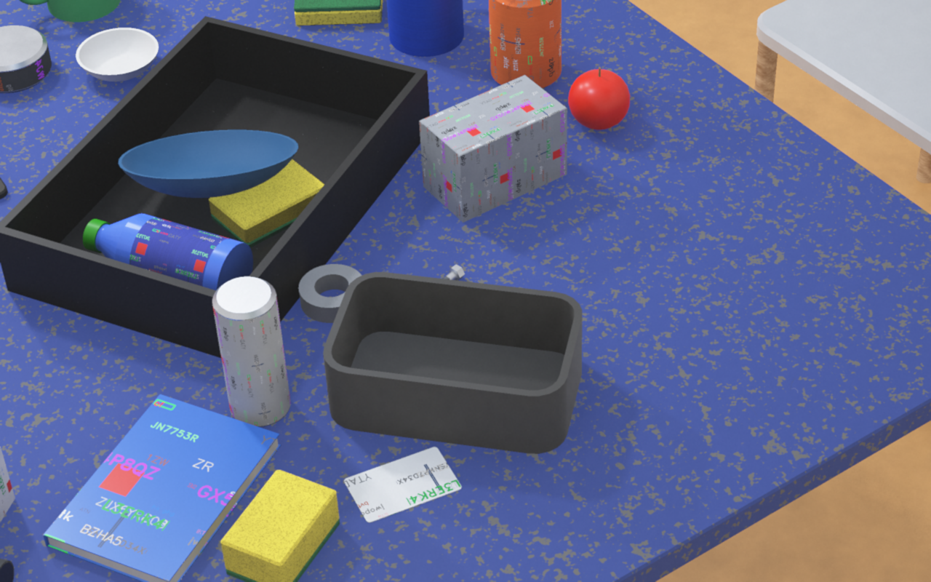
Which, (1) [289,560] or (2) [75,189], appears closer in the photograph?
(1) [289,560]

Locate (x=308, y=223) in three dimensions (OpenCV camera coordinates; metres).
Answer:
(-0.144, -0.062, 1.750)

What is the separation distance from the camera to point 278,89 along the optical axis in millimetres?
2008

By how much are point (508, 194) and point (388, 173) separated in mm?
124

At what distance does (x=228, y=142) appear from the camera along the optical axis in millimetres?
1910

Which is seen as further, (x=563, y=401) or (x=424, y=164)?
(x=424, y=164)

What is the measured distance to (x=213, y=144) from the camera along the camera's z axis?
1.91 meters

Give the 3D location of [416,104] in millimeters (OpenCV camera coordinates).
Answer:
(-49, -187, 1909)

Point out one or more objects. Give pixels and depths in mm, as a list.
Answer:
- book (163, 492): 1578 mm
- box (494, 148): 1814 mm

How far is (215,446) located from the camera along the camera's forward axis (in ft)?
5.30

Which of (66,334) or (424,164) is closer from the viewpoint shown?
(66,334)

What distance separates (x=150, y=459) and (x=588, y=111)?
1.951 ft

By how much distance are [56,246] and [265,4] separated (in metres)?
0.53

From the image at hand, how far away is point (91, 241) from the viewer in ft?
5.85

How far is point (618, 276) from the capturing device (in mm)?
1782

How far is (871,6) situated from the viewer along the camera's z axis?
8.644 feet

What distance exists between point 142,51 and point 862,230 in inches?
31.48

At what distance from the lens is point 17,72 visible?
2018mm
